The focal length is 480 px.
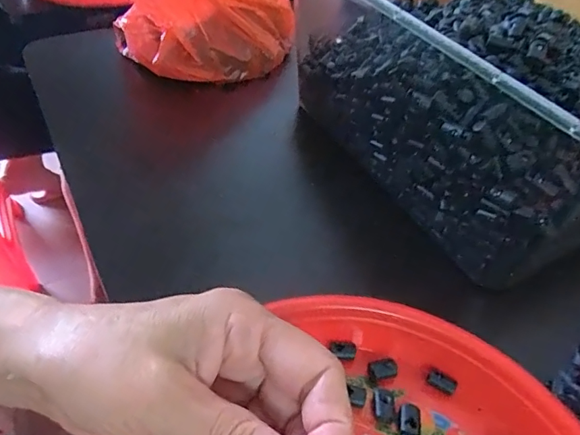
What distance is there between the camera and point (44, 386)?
0.583 feet

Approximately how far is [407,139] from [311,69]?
0.431 feet

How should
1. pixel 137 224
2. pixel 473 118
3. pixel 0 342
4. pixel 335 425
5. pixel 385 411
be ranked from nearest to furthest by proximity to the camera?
pixel 335 425 < pixel 0 342 < pixel 385 411 < pixel 473 118 < pixel 137 224

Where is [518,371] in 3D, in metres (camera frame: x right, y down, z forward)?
(0.119, 0.080, 0.261)

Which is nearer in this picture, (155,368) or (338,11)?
(155,368)

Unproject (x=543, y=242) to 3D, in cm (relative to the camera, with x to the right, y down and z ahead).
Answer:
(14.6, 1.4, 28.2)

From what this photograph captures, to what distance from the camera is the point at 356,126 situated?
37.8cm

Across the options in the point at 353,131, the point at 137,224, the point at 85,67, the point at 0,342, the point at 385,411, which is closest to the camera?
the point at 0,342

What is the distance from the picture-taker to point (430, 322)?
0.900 feet

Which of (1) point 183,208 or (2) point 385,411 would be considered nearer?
(2) point 385,411

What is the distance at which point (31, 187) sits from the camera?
127.3cm

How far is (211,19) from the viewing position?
436 millimetres

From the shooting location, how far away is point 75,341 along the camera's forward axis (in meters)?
0.173

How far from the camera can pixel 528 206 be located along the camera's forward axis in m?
0.273

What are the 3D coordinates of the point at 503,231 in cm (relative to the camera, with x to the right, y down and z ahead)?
(12.6, 0.8, 29.0)

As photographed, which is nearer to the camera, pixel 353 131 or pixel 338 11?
pixel 353 131

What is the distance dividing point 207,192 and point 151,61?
0.177 m

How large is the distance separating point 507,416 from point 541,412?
0.017 meters

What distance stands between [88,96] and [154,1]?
0.620ft

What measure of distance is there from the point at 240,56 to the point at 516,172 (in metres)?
0.282

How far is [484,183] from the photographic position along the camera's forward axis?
0.285 metres

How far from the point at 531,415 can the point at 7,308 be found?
25.7 cm

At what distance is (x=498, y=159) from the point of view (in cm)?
28.1
